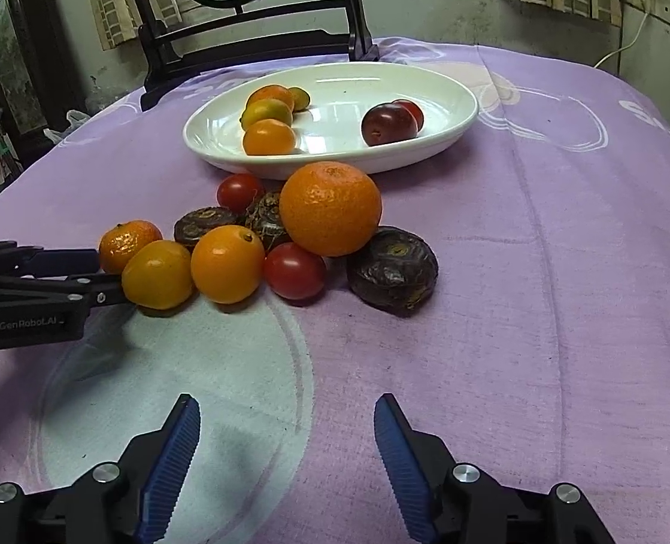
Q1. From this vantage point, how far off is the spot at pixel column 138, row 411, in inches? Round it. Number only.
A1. 6

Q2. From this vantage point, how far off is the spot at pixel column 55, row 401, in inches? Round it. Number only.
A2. 6

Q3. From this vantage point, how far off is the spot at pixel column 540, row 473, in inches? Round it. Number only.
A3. 4

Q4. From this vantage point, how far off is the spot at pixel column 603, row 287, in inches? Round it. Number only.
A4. 6

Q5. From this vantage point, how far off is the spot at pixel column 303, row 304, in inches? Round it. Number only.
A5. 7

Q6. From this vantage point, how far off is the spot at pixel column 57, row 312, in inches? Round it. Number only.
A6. 5

